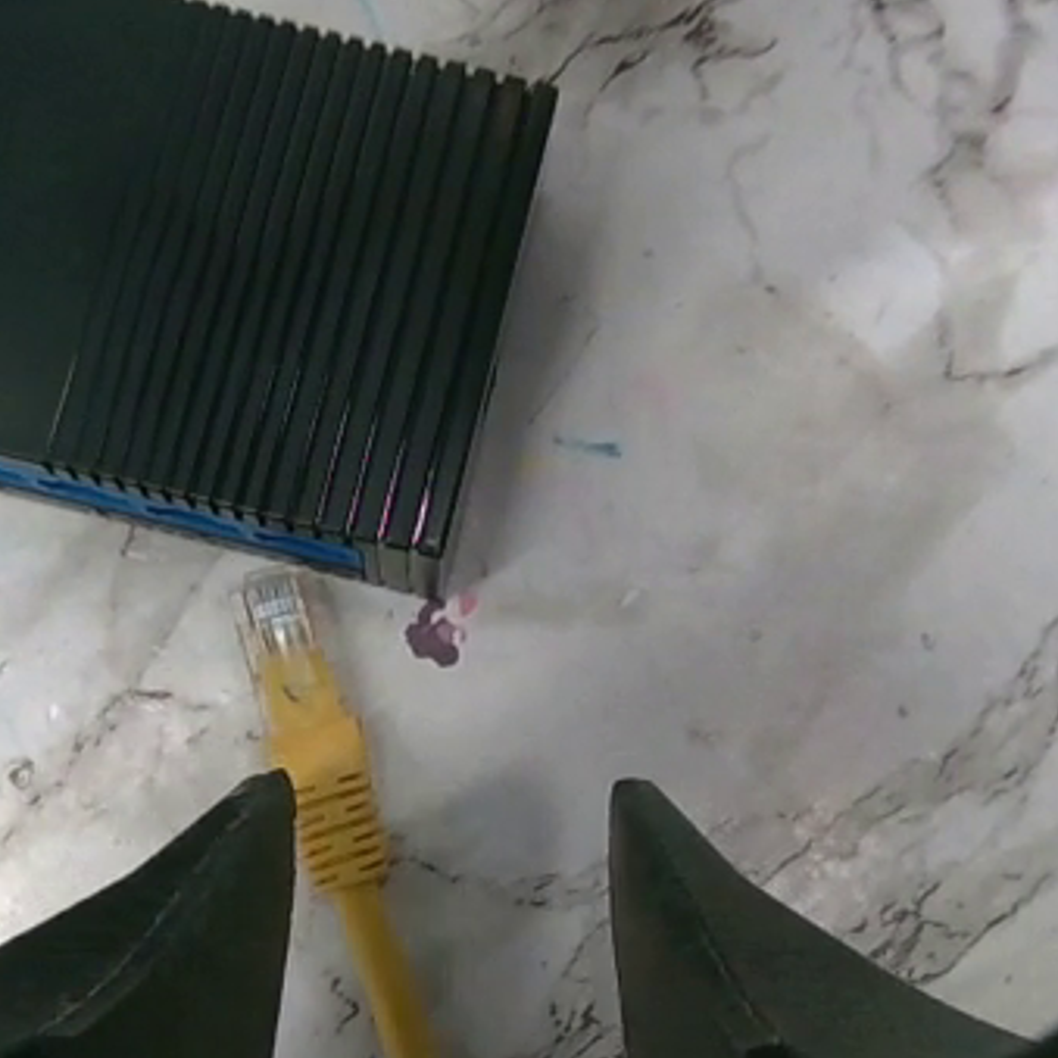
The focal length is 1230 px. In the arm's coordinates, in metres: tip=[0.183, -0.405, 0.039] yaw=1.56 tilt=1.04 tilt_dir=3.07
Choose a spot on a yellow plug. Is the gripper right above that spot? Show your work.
Yellow plug: pixel (313, 728)
Where the gripper would land: (442, 813)
Gap right in the picture: about -0.018 m
Gap up in the picture: about 0.011 m
Picture right, in the arm's axes = (cos(yaw), sin(yaw)) = (cos(1.56), sin(1.56)) = (0.011, 1.000)
Picture up, in the arm's axes = (-sin(yaw), cos(yaw)) = (-1.000, 0.011)
Move = gap right * picture right + gap up * picture up = -0.018 * (0.011, 1.000) + 0.011 * (-1.000, 0.011) = (-0.011, -0.018) m
Goal = tip + move = (0.183, -0.405) + (-0.011, -0.018) = (0.172, -0.423) m
Distance to move = sqrt((-0.011)^2 + (-0.018)^2) = 0.021 m
Lined up (within 0.02 m)? 0.021 >= 0.02, so no
